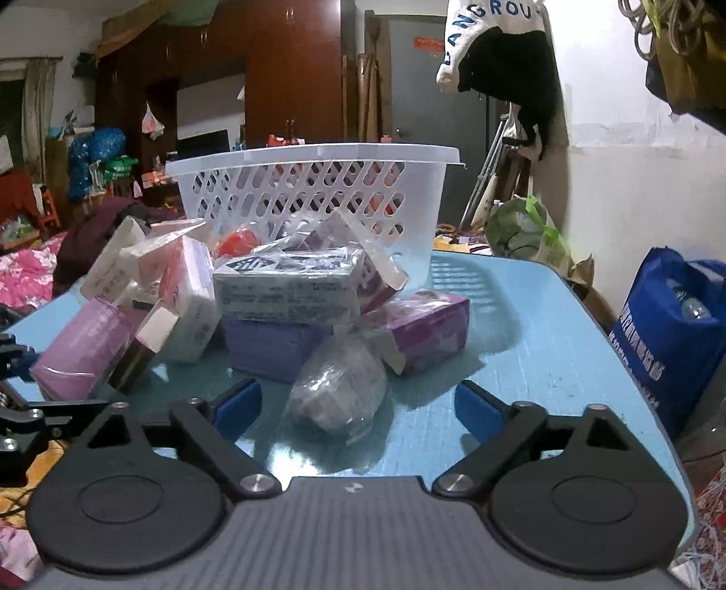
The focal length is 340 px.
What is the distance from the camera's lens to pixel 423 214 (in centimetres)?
27.4

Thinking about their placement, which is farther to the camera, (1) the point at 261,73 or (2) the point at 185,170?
(1) the point at 261,73

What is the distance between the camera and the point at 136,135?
237.3 centimetres

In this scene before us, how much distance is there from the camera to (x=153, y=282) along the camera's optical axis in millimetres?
217

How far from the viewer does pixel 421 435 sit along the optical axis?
15.5cm

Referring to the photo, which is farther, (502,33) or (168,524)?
(502,33)

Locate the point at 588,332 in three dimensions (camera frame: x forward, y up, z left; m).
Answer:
(0.236, -0.024, -0.191)

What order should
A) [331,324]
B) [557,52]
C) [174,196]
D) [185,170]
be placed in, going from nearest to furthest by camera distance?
[331,324], [185,170], [557,52], [174,196]

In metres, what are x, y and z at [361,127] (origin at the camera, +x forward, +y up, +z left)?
(2.427, 1.394, -0.012)

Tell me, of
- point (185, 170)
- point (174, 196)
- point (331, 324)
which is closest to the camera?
point (331, 324)

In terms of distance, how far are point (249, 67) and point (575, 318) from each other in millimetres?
2758

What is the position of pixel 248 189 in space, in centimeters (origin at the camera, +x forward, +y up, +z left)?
(27.6, 10.1, 9.9)

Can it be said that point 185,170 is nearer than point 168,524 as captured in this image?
No

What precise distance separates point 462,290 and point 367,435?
0.20 metres

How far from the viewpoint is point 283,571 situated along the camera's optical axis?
0.04 metres

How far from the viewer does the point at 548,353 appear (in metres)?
0.21

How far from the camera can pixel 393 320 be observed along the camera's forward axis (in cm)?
18.5

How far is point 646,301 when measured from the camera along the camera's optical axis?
414 mm

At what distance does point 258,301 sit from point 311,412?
0.201 feet

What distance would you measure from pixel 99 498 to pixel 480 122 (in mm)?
2896

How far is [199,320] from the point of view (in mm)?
181

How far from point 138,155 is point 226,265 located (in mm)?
3337

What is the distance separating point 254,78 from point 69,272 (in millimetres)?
2019
